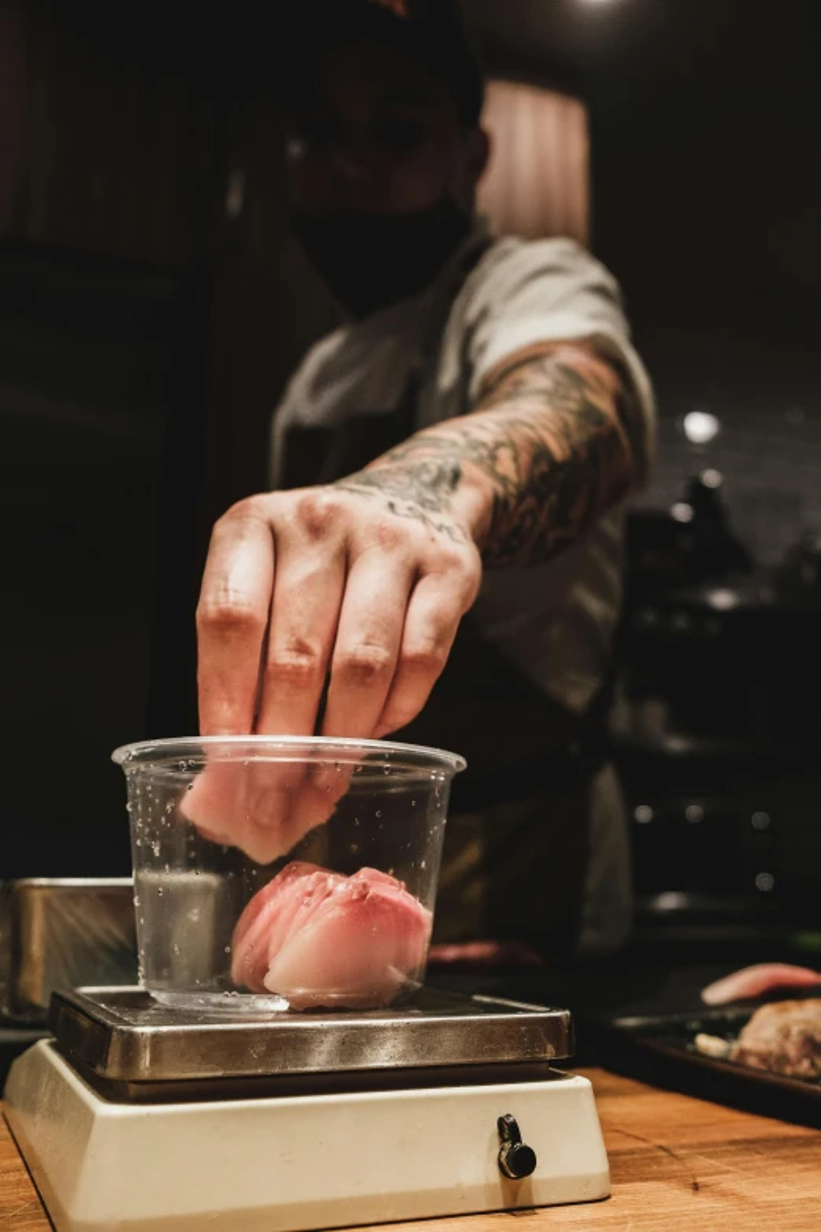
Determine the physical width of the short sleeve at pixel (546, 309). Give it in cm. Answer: Approximately 17.5 centimeters.
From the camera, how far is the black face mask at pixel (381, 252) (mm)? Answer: I'd say 1732 millimeters.
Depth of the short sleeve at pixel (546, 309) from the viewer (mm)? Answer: It's roughly 1590 millimeters from the lens.
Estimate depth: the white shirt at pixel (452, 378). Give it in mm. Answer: Maybe 1699 millimeters.
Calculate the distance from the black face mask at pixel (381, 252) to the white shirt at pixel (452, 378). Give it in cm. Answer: They're about 15.2 centimeters apart.
